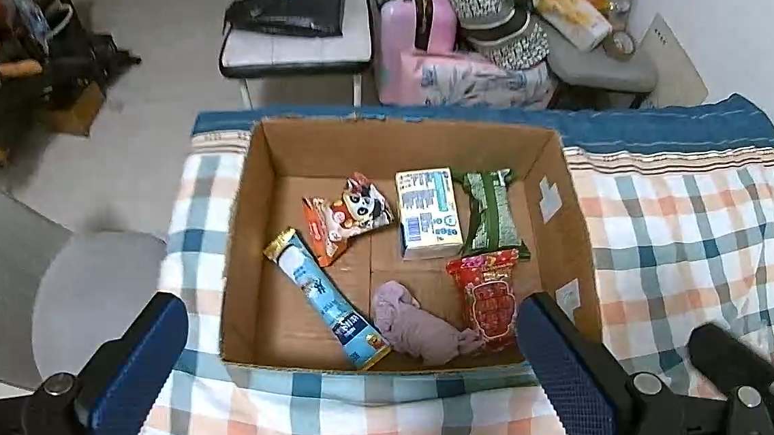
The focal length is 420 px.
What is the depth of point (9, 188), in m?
1.37
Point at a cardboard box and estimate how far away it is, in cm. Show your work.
Pixel: (427, 214)
Edges: (421, 170), (434, 256)
Span in pixels = √((434 - 421)² + (256 - 170)²) = 87 px
Real span ≈ 9.7 cm
Depth = focal length · real span / span in pixels = 420 · 9.7 / 87 = 46.8 cm
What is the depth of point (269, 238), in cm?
46.6
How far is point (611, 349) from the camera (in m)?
0.38
